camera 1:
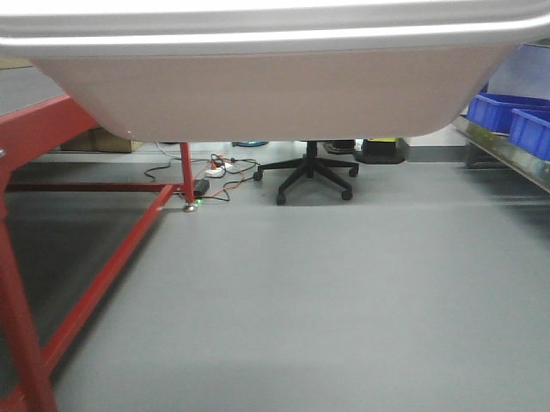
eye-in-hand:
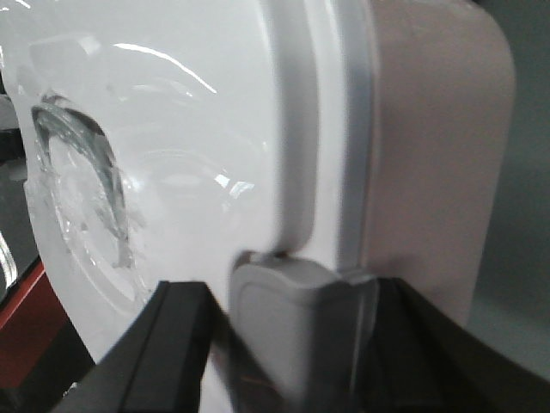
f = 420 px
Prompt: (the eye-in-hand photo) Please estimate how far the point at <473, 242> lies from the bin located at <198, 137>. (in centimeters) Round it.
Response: 8 cm

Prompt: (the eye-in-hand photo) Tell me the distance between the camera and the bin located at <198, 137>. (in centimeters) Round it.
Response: 11 cm

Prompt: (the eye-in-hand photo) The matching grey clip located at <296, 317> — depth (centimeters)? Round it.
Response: 9 cm

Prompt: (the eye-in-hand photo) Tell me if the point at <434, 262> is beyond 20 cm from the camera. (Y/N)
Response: N

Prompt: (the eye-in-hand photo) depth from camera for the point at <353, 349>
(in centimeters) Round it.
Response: 9 cm

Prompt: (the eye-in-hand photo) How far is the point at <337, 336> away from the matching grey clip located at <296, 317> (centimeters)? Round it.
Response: 1 cm

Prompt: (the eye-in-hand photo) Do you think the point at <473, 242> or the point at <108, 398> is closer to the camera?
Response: the point at <108, 398>

